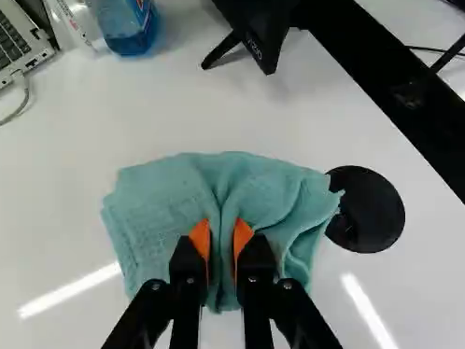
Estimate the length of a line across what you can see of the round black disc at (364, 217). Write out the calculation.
Actual span ≈ 8.7 cm
Opposite edges: (364, 253), (366, 168)
Apparent span = sqrt((366 - 364)^2 + (253 - 168)^2) = 85 px
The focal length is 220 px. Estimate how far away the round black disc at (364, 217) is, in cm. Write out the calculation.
Depth = focal length * actual span / apparent span = 220 * 8.7 / 85 = 22.5 cm
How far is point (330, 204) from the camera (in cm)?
18.6
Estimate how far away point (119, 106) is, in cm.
27.3
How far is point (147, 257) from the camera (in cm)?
19.3
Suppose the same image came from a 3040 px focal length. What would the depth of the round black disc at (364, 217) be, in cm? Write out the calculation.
Depth = focal length * actual span / apparent span = 3040 * 8.7 / 85 = 311.2 cm
